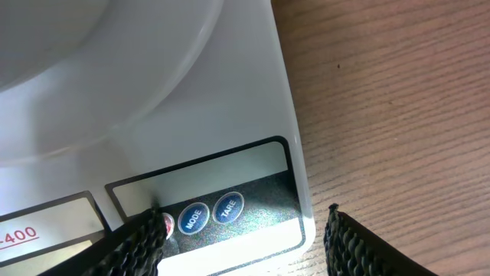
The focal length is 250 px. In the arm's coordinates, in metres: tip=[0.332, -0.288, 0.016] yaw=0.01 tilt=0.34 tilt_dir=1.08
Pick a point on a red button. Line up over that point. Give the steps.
Red button: pixel (168, 224)
Where the gripper would land: (241, 219)
Error right in the picture ~ -0.029 m
Error up in the picture ~ -0.001 m
Picture right, in the arm's axes = (cos(yaw), sin(yaw)) = (cos(0.01), sin(0.01)) = (1.000, 0.010)
Picture up, in the arm's axes = (-sin(yaw), cos(yaw)) = (-0.010, 1.000)
Move = error right * picture right + error up * picture up = -0.029 * (1.000, 0.010) + (-0.001) * (-0.010, 1.000) = (-0.029, -0.001) m
Goal = tip + move = (0.332, -0.288) + (-0.029, -0.001) = (0.303, -0.289) m
Distance to move = sqrt((-0.029)**2 + (-0.001)**2) = 0.029 m
Already lined up (within 0.02 m)? 0.029 >= 0.02, so no
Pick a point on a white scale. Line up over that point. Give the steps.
White scale: pixel (253, 100)
Where the gripper would land: (241, 219)
Error right in the picture ~ 0.003 m
Error up in the picture ~ 0.047 m
Picture right, in the arm's axes = (cos(yaw), sin(yaw)) = (cos(0.01), sin(0.01)) = (1.000, 0.010)
Picture up, in the arm's axes = (-sin(yaw), cos(yaw)) = (-0.010, 1.000)
Move = error right * picture right + error up * picture up = 0.003 * (1.000, 0.010) + 0.047 * (-0.010, 1.000) = (0.003, 0.047) m
Goal = tip + move = (0.332, -0.288) + (0.003, 0.047) = (0.335, -0.241) m
Distance to move = sqrt(0.003**2 + 0.047**2) = 0.047 m
Already lined up (within 0.02 m)? 0.047 >= 0.02, so no
